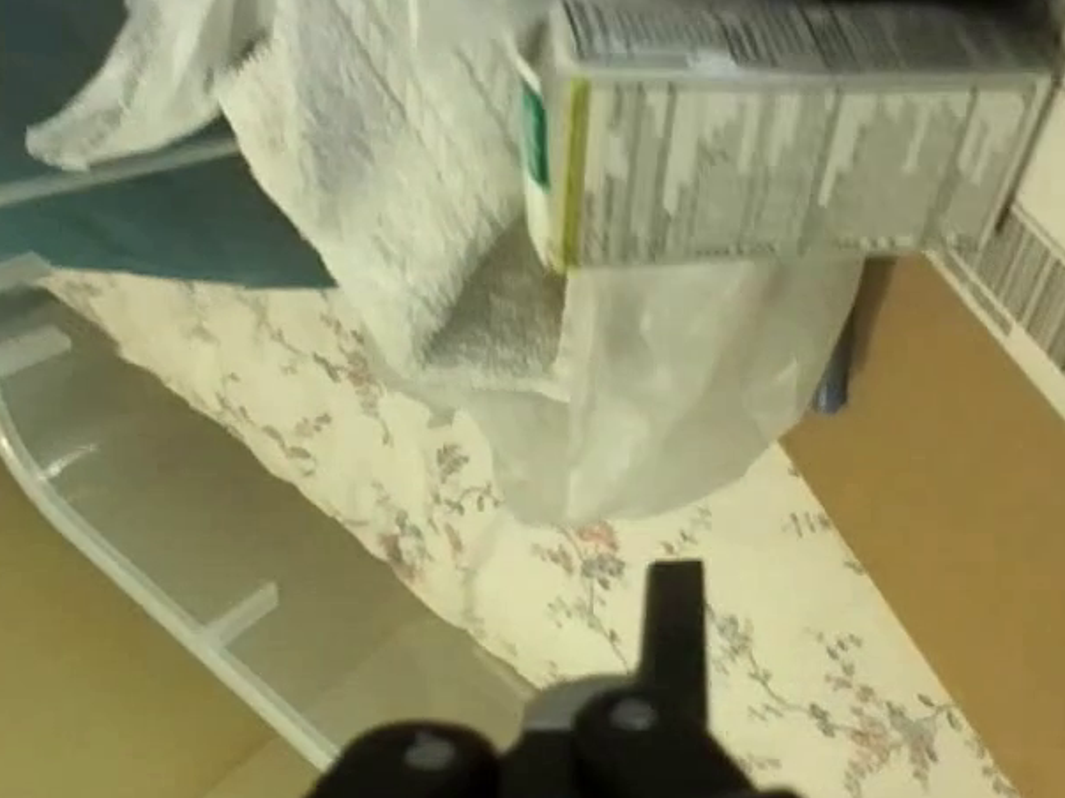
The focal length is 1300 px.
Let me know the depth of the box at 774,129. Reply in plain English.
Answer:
The depth is 256 mm.
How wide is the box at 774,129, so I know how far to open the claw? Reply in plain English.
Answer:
Approximately 54 mm.
